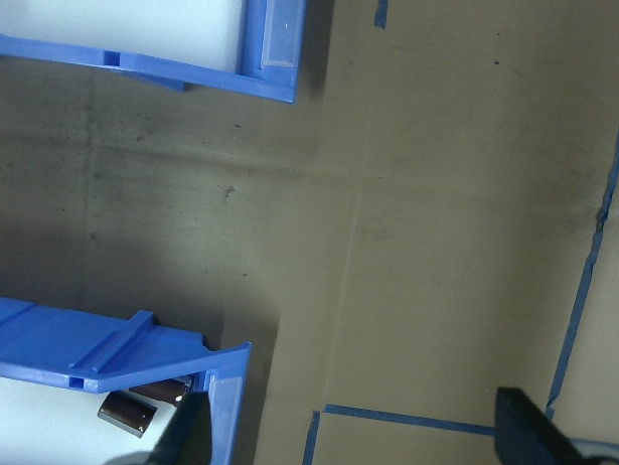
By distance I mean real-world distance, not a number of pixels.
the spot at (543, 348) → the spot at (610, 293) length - 85 mm.
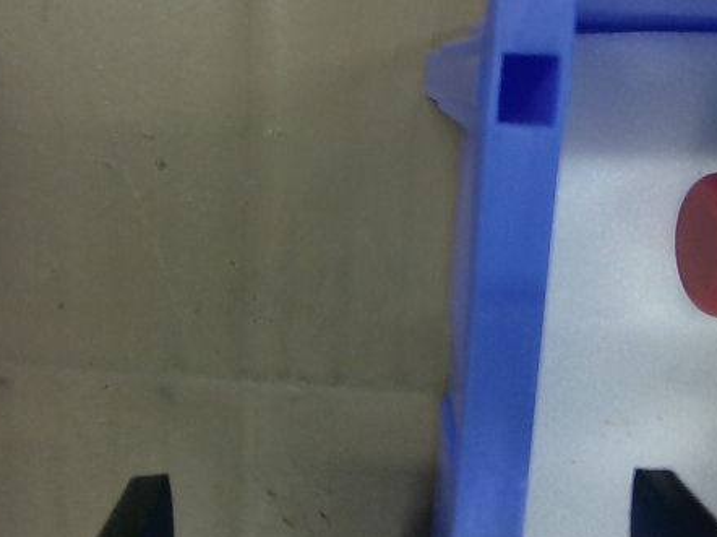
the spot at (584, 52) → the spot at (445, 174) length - 57 mm.
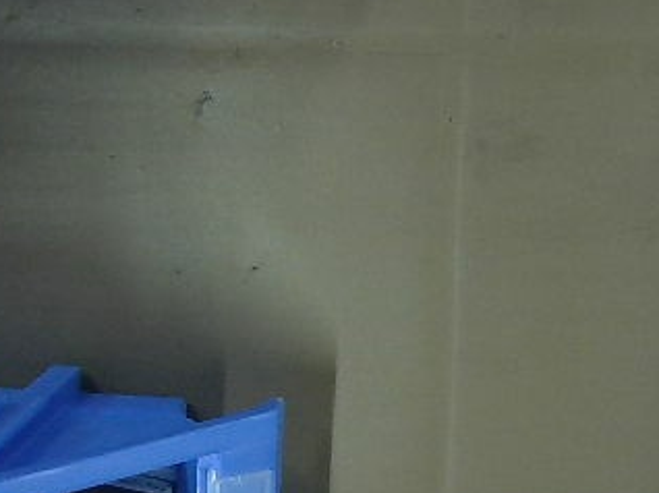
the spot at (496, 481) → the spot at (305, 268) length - 145 mm.
